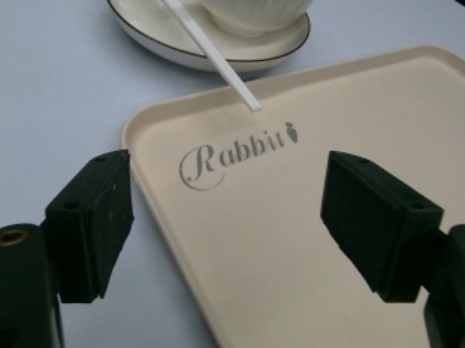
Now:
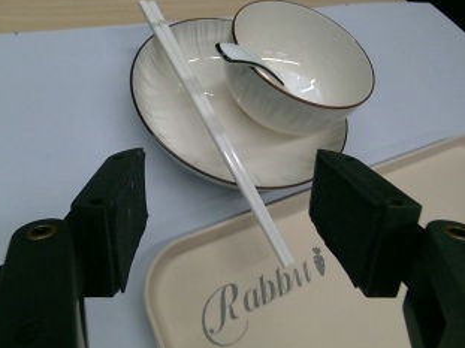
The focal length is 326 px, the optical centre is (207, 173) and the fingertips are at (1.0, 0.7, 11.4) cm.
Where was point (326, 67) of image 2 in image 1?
out of view
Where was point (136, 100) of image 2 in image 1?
[113, 6]
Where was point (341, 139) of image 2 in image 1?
[304, 32]
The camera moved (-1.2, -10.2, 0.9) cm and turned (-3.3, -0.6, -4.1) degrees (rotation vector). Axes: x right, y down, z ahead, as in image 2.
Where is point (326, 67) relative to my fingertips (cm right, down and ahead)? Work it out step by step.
In image 1: out of view, so can't triangulate
Depth: about 27.4 cm
Right of the camera = (x - centre x) * depth / focal length = (326 - 207) * 27.4 / 326 = 10.0 cm
Down from the camera = (y - centre y) * depth / focal length = (67 - 173) * 27.4 / 326 = -8.9 cm
From the fingertips = (right, down, depth) - fingertips = (10.0, -8.9, 27.4) - (1.0, 0.7, 11.4) = (9.0, -9.6, 16.0) cm
Would the fingertips close on that exact spot? no
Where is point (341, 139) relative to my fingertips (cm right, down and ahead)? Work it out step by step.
In image 1: (304, 32)
Lens distortion: small
With the camera's turn undone = (304, 32) rotated by (3.3, 0.6, 4.1) degrees = (321, 16)
Parallax in y = 16 - 139 = -123 px
Pixels from centre = 16 - 173 = -157 px
Depth = (focal length * move down - pixels from centre * move ahead) / parallax = (326 * (-10.2) - (-157) * 0.9) / (-123) = (-3325.2 - (-141.3)) / (-123) = -3183.9 / (-123) = 25.9 cm
Right of the camera = (x - centre x) * depth / focal length = (341 - 207) * 25.9 / 326 = 10.6 cm
Down from the camera = (y - centre y) * depth / focal length = (139 - 173) * 25.9 / 326 = -2.7 cm
From the fingertips = (right, down, depth) - fingertips = (10.6, -2.7, 25.9) - (1.0, 0.7, 11.4) = (9.6, -3.4, 14.5) cm
Would the fingertips close on that exact spot? no
